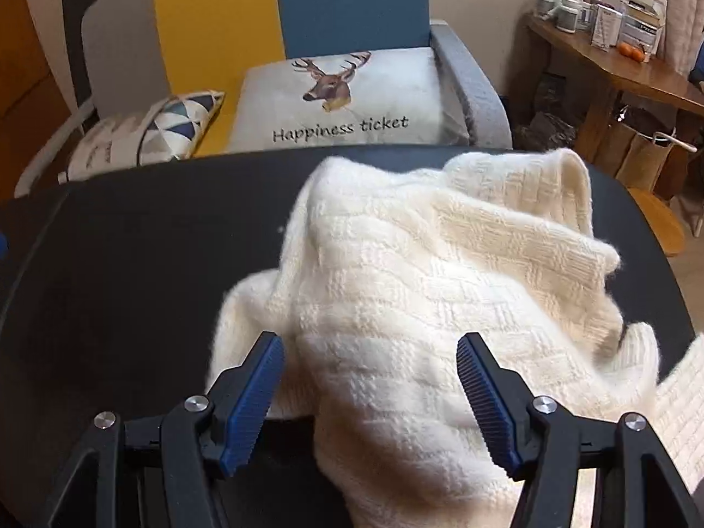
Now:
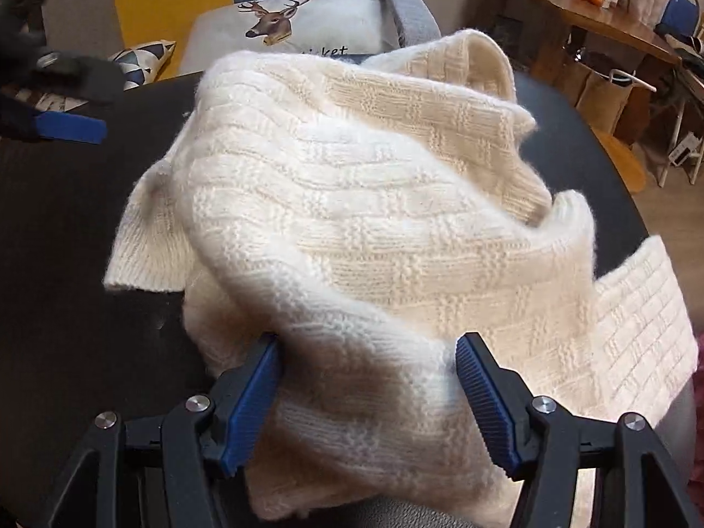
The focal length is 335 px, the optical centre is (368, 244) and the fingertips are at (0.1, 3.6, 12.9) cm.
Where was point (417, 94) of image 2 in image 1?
[521, 232]
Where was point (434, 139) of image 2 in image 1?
[531, 274]
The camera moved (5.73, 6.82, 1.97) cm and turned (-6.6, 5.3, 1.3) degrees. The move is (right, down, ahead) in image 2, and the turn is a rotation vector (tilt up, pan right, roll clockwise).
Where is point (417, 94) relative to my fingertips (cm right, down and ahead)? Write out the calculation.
Match in image 1: (521, 232)
Lens distortion: too large to triangulate
Depth: about 21.1 cm
Right of the camera: about 3.3 cm
Down from the camera: about -10.2 cm
From the fingertips = (right, down, depth) - fingertips = (3.3, -10.2, 21.1) - (0.1, 3.6, 12.9) = (3.2, -13.8, 8.2) cm
Would closing now pinch that exact spot? no
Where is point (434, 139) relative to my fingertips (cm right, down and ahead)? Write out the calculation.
Match in image 1: (531, 274)
Lens distortion: too large to triangulate
Depth: about 21.2 cm
Right of the camera: about 4.4 cm
Down from the camera: about -6.9 cm
From the fingertips = (right, down, depth) - fingertips = (4.4, -6.9, 21.2) - (0.1, 3.6, 12.9) = (4.3, -10.5, 8.3) cm
Would closing now pinch that exact spot? no
